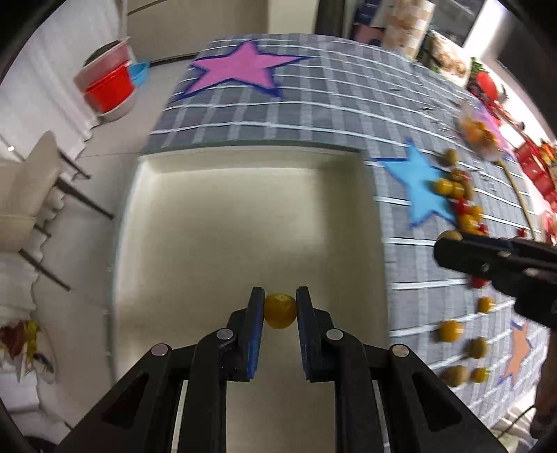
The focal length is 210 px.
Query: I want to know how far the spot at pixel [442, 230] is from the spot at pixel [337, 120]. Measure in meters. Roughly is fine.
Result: 0.18 m
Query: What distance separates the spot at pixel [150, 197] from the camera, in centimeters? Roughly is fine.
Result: 18 cm
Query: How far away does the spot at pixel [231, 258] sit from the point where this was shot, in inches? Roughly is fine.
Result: 7 in
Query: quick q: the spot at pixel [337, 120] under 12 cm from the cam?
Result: no
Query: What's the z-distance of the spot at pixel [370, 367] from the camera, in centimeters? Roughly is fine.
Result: 6 cm
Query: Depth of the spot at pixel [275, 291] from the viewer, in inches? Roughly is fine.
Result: 6 in
